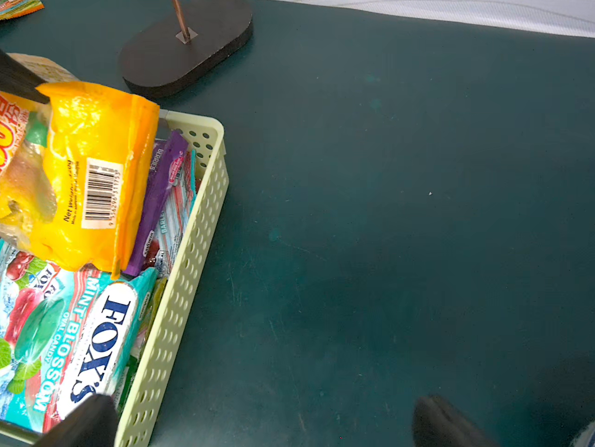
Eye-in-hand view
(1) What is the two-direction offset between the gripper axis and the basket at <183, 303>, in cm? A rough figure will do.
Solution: left: 7 / down: 10
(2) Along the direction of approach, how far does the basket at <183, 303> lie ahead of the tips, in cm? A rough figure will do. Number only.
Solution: 18
